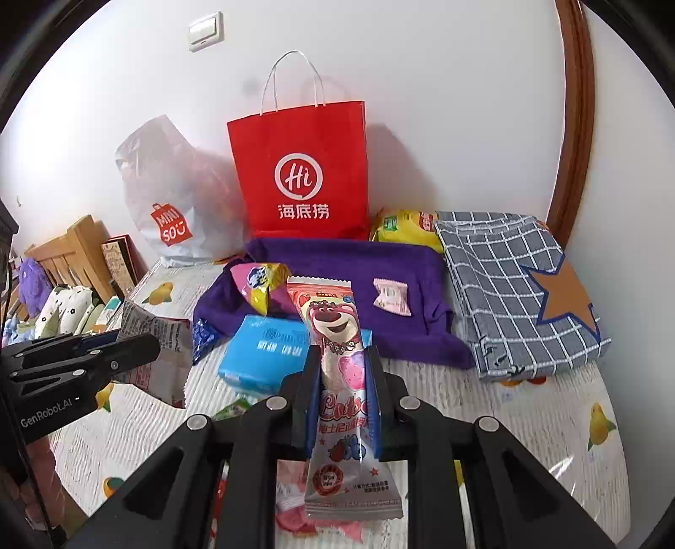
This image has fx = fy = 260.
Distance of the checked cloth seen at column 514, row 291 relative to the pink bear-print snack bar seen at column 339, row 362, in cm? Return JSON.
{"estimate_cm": 36.8}
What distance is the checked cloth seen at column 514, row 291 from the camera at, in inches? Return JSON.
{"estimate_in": 13.8}
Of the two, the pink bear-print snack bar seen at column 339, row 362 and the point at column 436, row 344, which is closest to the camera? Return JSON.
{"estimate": "pink bear-print snack bar seen at column 339, row 362"}
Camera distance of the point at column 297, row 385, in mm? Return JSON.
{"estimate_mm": 90}
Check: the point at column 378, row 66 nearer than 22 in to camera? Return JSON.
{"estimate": true}
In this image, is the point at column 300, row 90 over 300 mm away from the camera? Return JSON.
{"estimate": true}
